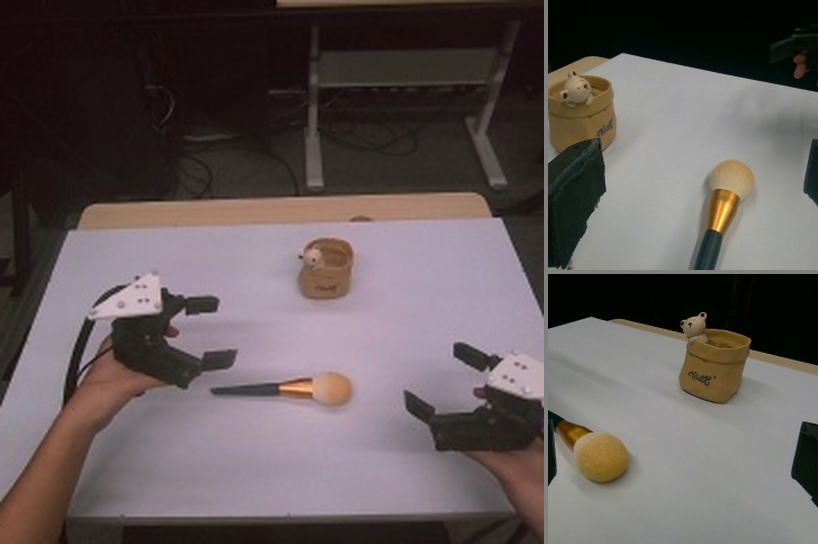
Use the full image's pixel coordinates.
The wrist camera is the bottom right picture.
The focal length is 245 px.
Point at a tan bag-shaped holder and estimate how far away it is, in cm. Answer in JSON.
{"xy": [714, 365], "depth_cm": 29.5}
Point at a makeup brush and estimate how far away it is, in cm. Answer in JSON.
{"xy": [582, 445], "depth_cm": 21.8}
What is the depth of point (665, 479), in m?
0.222
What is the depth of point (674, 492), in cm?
21.0
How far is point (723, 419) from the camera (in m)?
0.294
